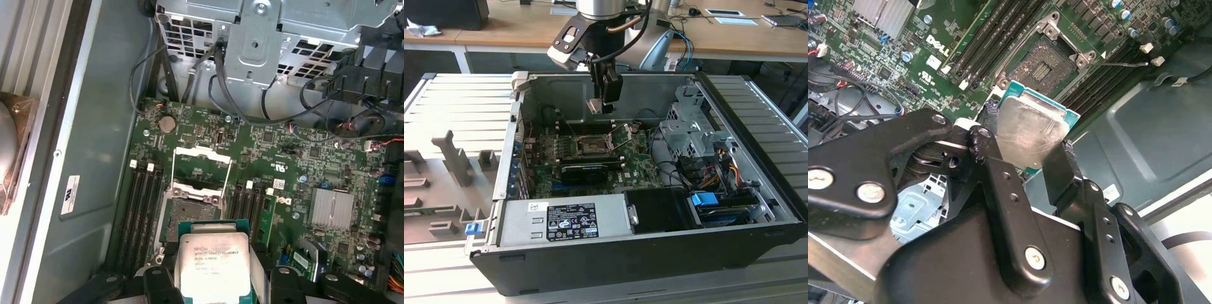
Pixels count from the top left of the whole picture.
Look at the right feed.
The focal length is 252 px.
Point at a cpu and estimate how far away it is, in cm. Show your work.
Location: (1029, 129)
Endpoints: (998, 113), (1056, 145)
Size in the image = sqrt((1056 - 998)^2 + (145 - 113)^2) = 66 px
True size: about 3.9 cm
Depth = focal length * true size / size in the image = 252 * 3.9 / 66 = 14.9 cm
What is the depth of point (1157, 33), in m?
0.248
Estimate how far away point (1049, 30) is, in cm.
24.5
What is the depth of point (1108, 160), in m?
0.253
